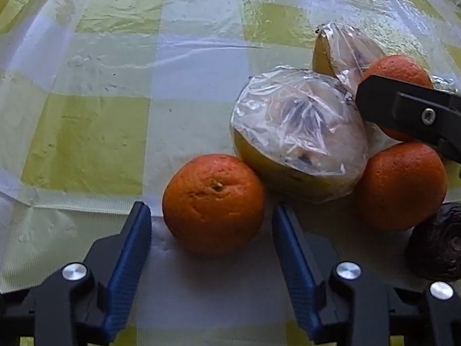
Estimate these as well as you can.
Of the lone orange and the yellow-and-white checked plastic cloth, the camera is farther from the yellow-and-white checked plastic cloth.
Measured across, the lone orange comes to 1.4 inches.
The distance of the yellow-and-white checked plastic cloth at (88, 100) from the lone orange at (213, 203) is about 3.7 inches.
